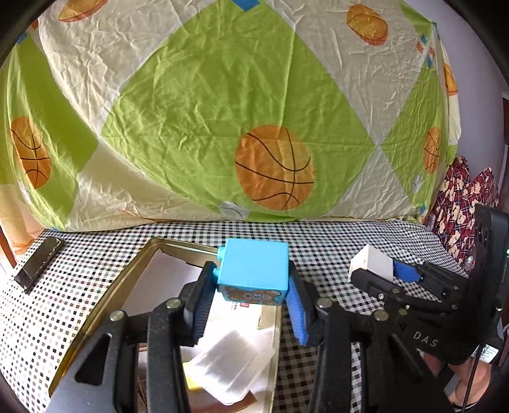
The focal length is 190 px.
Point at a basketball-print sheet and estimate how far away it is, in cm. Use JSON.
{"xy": [222, 111], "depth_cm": 25.8}
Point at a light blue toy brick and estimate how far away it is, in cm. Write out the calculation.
Location: (254, 268)
Edges: (217, 268), (288, 274)
Apparent size = √((288 - 217)² + (274 - 268)²) = 71 px
Actual size ≈ 4.0 cm
Distance = focal length · actual size / apparent size = 190 · 4.0 / 71 = 10.7 cm
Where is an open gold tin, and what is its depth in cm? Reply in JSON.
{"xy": [127, 273], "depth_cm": 21.0}
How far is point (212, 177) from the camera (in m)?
0.32
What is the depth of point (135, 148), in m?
0.26
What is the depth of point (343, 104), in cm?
28.4
